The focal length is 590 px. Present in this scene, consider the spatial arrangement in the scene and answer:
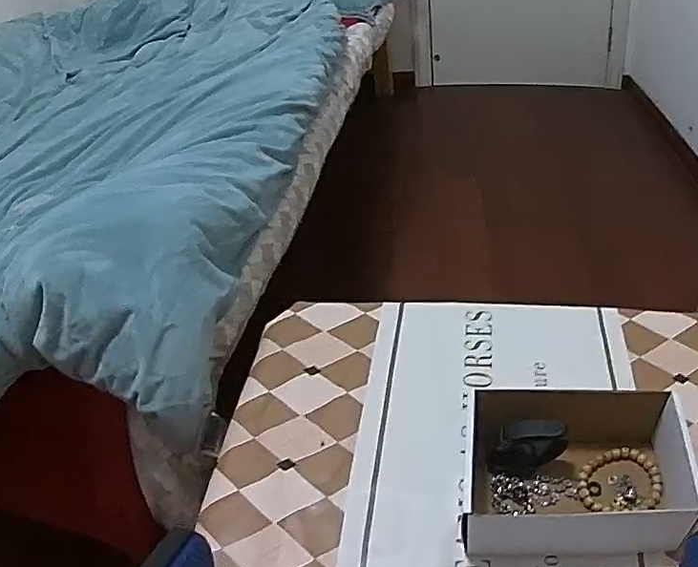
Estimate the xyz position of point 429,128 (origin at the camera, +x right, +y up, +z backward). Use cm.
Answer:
(28.8, 59.2, -215.8)

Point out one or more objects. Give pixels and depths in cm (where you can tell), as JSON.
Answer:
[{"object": "wooden bead bracelet", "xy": [621, 471]}, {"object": "open cardboard box", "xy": [582, 533], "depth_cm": 37.2}, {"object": "bench", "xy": [286, 480], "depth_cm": 50.0}]

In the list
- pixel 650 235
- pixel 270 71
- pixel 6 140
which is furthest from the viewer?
pixel 650 235

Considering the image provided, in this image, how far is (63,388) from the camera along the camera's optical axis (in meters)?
0.595

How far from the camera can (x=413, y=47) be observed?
242.5cm

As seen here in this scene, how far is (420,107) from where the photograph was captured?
2342 millimetres

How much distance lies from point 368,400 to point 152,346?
220mm

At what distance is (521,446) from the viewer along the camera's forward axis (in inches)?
17.52

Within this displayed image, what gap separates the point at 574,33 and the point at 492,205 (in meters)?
1.183

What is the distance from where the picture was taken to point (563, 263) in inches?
55.49

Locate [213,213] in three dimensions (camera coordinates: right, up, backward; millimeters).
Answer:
(-161, 85, -679)

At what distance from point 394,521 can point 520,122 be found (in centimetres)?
198.4

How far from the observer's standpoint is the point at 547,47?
2320mm

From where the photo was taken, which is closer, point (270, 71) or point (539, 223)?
point (270, 71)

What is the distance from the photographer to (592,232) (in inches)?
59.39

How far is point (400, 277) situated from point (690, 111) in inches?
46.85

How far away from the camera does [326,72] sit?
1.194 m

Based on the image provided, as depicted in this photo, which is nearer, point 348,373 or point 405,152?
point 348,373
